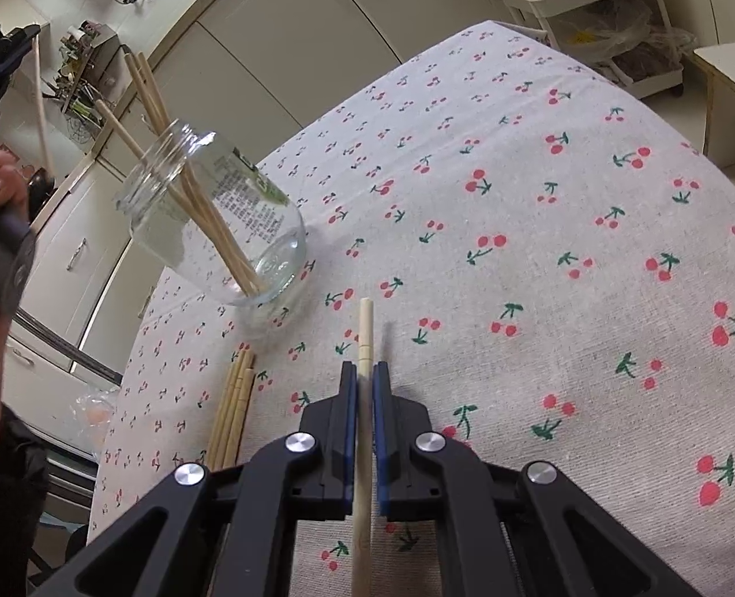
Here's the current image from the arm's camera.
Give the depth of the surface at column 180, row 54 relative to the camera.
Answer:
about 0.769 m
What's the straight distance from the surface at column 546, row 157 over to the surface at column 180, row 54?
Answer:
about 1.118 m
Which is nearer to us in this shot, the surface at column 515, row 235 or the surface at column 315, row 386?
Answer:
the surface at column 515, row 235
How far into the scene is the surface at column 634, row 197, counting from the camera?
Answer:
about 0.104 m
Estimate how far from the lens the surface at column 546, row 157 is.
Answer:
about 0.144 m
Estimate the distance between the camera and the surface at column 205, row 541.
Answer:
about 0.054 m
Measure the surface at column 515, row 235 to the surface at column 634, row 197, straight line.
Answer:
about 0.054 m
